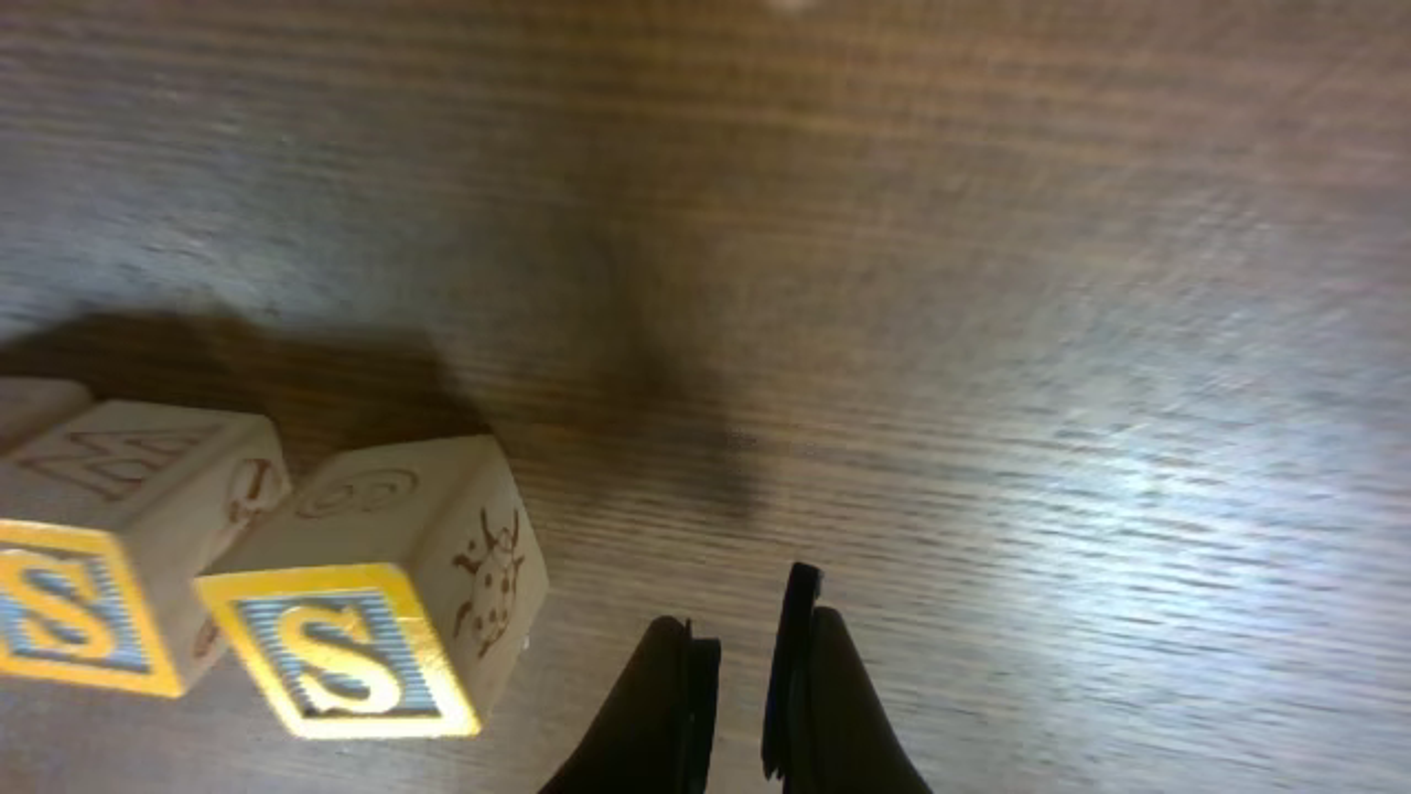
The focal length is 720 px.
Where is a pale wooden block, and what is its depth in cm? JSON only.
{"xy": [139, 486], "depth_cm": 9.7}
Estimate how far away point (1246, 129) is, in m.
0.079
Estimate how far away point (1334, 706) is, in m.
0.113
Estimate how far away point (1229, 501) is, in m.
0.100
